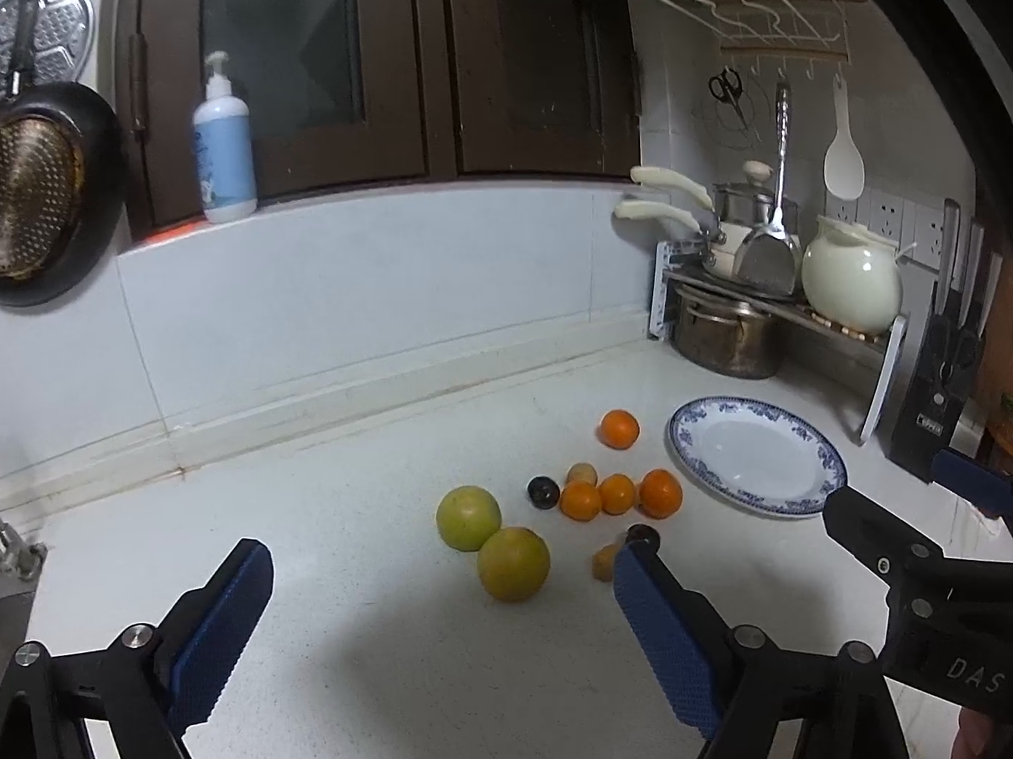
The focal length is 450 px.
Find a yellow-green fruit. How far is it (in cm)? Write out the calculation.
Pixel: (469, 512)
Edge pixels: (443, 540), (490, 494)
Size in pixels = sqrt((490 - 443)^2 + (540 - 494)^2) = 66 px
Physical size ≈ 4.8 cm
Depth = focal length * physical size / size in pixels = 450 * 4.8 / 66 = 32.7 cm
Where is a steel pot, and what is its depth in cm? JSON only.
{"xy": [732, 338], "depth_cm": 52.2}
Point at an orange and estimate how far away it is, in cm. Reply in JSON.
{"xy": [659, 492], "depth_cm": 32.4}
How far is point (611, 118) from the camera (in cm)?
55.4
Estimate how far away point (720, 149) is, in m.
0.529
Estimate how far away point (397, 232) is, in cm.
44.8
